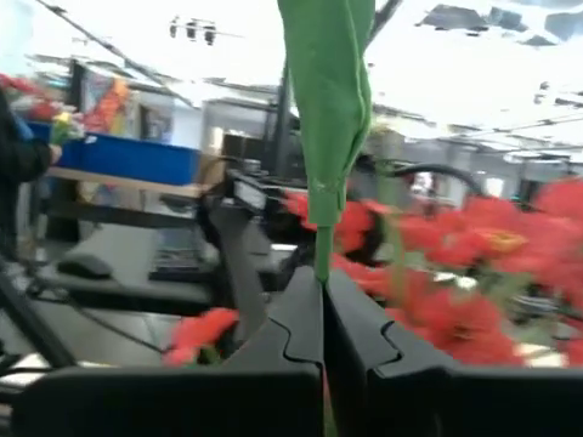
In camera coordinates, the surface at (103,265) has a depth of 80.8 centimeters.
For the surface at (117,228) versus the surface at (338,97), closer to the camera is the surface at (338,97).
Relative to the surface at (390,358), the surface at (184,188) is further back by 195.0 centimeters.
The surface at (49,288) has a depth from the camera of 72.3 centimeters.
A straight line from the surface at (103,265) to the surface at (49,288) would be 11.2 centimeters long.
